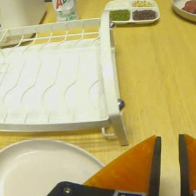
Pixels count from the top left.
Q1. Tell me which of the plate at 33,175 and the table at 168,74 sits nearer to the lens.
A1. The plate.

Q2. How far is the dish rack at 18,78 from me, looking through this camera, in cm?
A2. 38.5 cm.

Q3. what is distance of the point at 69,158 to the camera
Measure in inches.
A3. 9.7 in.

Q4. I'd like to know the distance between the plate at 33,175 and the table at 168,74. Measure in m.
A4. 0.287 m.

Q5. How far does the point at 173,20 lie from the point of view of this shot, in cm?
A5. 48.4 cm.

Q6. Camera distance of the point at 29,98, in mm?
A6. 348 mm.

